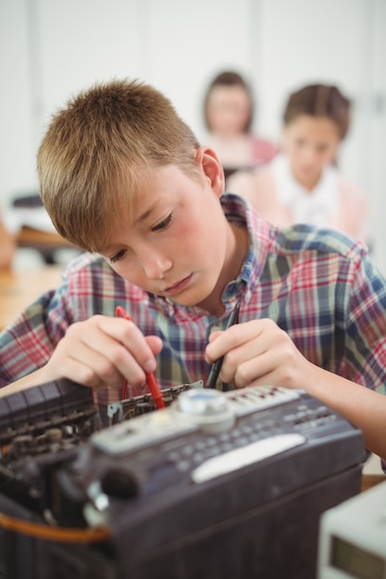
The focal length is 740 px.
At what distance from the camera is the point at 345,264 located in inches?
42.8

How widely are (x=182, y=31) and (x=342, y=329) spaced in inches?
174

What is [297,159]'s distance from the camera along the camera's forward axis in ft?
9.82

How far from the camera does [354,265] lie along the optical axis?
42.6 inches

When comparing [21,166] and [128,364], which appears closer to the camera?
[128,364]

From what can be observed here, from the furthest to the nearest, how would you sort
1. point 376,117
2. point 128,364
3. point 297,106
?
point 376,117 → point 297,106 → point 128,364

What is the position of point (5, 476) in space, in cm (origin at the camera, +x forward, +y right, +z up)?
(59, -15, -15)

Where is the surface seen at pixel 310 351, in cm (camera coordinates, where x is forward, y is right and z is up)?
(108, 17, -9)

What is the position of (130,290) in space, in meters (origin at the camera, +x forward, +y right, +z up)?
(1.17, -0.10, 0.00)

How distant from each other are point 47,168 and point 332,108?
2.15m

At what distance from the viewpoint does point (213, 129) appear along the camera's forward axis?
453cm

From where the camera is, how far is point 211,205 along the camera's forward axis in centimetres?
101

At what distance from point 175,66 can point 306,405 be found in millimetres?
4799

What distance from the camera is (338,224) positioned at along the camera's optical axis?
2975mm

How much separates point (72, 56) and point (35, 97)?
0.39 m

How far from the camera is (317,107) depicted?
2871 millimetres

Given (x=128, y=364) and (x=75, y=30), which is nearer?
(x=128, y=364)

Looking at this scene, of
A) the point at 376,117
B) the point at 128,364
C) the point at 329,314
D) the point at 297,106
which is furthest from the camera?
the point at 376,117

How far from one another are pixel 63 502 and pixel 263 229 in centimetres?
70

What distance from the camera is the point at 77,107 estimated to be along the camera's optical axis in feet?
3.17

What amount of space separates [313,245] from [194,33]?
4309 millimetres

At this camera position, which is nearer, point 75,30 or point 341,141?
point 341,141

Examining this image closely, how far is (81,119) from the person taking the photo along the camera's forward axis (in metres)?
0.94
